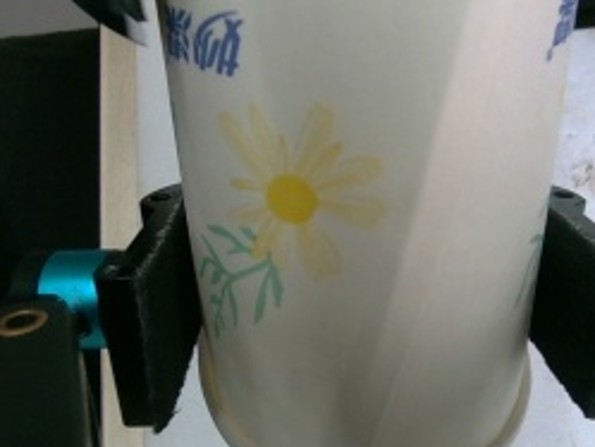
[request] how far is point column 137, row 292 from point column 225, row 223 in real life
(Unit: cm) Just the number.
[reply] 1.6
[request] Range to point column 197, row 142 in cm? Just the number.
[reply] 7.4
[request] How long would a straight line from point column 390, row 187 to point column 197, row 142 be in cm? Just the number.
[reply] 2.8
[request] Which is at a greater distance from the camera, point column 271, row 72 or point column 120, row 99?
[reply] point column 120, row 99
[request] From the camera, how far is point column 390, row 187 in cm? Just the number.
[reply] 6.6
